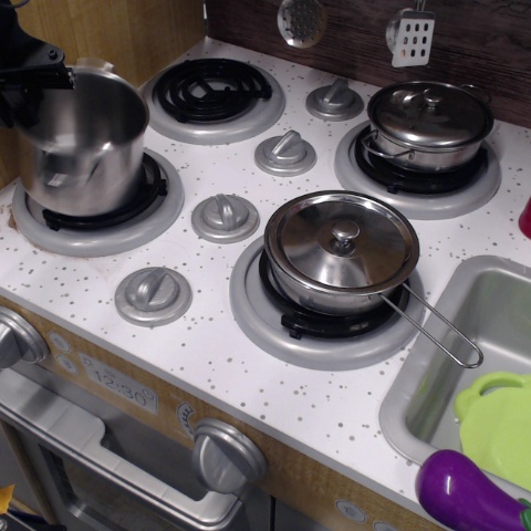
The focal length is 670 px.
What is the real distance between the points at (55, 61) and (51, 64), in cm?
0.4
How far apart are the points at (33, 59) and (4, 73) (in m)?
0.03
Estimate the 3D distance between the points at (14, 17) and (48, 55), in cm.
4.0
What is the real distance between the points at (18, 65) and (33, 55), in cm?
1.1
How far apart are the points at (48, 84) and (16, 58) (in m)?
0.03
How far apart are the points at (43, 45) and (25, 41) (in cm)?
1.3
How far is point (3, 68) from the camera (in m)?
0.42
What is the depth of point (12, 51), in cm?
42.4
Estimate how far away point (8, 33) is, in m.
0.43
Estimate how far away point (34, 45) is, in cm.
42.5
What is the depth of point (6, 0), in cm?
42.1
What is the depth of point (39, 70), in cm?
44.0
